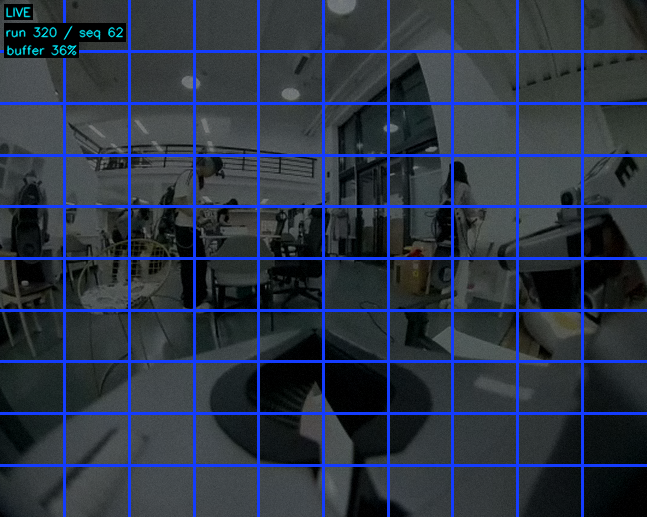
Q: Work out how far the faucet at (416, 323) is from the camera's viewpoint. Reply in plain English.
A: I'd estimate 31 centimeters.
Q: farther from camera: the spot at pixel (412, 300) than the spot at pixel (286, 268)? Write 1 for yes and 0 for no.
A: 1
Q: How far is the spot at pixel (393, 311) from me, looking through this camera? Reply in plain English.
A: 186 centimeters, roughly.
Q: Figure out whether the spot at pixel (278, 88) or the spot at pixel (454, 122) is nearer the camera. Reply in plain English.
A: The spot at pixel (454, 122) is closer.
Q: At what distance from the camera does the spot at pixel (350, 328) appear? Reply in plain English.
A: The spot at pixel (350, 328) sits about 153 centimeters away.
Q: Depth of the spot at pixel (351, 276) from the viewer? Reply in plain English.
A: Depth: 331 centimeters.
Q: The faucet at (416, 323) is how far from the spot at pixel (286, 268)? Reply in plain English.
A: Roughly 161 centimeters in a straight line.
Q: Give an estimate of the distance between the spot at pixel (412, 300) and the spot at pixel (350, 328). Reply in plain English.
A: Looks like 108 centimeters.
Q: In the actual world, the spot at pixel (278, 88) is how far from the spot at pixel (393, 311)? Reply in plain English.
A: ~639 centimeters
